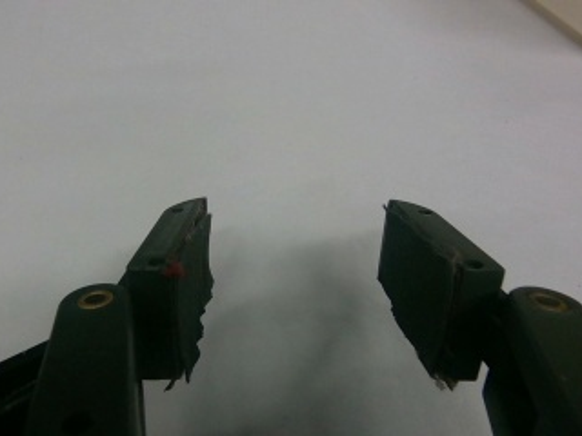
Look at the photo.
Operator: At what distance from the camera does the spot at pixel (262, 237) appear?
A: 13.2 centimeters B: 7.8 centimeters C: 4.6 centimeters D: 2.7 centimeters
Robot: A
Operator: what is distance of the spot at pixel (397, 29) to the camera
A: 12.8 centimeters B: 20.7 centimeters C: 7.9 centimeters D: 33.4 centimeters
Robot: B
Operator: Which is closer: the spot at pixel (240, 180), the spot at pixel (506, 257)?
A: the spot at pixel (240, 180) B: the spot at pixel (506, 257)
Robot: B
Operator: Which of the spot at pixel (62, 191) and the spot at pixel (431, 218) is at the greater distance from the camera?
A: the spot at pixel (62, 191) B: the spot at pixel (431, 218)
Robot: A
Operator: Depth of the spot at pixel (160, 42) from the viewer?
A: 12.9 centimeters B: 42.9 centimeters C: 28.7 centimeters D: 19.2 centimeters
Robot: D
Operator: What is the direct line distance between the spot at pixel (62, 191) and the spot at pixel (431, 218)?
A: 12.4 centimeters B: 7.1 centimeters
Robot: A
